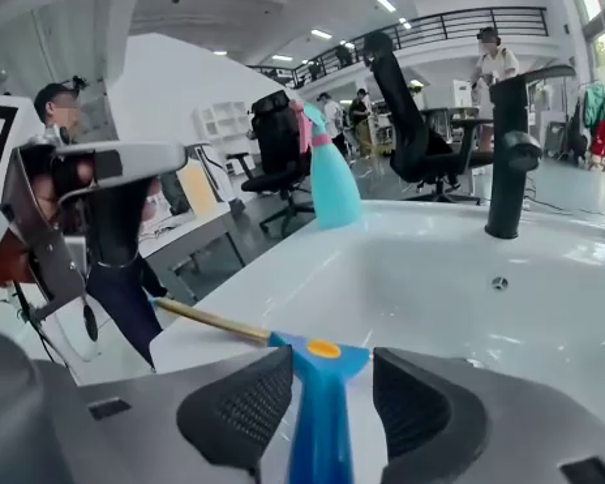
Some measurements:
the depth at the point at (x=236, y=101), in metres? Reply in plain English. Depth: 3.59 m.
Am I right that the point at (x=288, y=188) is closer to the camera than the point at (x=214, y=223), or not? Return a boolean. false
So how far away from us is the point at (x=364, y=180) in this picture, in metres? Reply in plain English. The depth is 2.82 m.
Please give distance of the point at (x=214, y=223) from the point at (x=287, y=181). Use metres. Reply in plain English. Roughly 0.73 m in a straight line.
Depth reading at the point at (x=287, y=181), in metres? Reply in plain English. Depth: 1.44 m.
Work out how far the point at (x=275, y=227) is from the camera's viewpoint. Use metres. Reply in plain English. That's 1.90 m.
